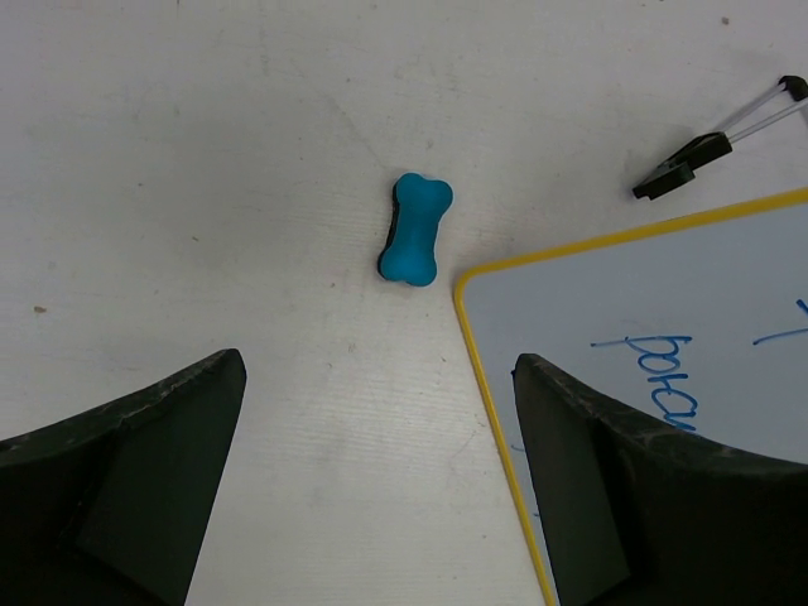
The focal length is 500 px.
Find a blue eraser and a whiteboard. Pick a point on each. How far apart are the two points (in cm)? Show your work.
Blue eraser: at (422, 201), depth ≈ 32.4 cm
Whiteboard: at (677, 316), depth ≈ 24.2 cm
Difference across the image ≈ 14.2 cm
Depth difference = 32.4 − 24.2 = 8.2 cm
Total distance = √(difference across the image² + depth difference²) = √(14.2² + 8.2²) = 16.4 cm
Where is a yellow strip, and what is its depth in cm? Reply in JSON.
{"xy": [792, 198], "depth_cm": 19.7}
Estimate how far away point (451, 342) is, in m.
0.356
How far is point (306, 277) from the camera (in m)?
0.336
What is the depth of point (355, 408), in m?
0.348
